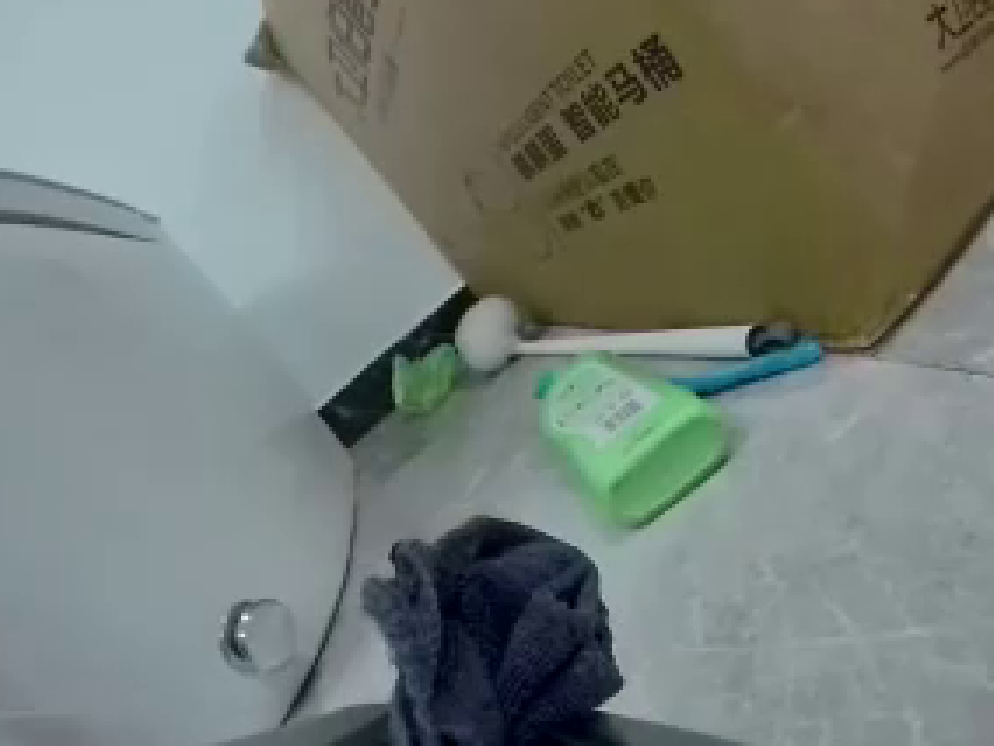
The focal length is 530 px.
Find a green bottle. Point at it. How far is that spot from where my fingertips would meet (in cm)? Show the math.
Where the fingertips would meet: at (450, 688), depth ≈ 10.7 cm
Green bottle: at (642, 443), depth ≈ 26.9 cm
Forward = object depth - fingertip depth = 26.9 - 10.7 = 16.2 cm
Right of the fingertips ≈ 9.0 cm
Down from the fingertips ≈ -5.1 cm
Distance = √(forward² + right² + down²) = √(16.2² + 9.0² + (-5.1)²) = 19.2 cm
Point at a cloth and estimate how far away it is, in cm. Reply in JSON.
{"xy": [495, 618], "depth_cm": 10.0}
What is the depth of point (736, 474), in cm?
26.4
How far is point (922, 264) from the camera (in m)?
0.25
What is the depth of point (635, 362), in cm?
45.3
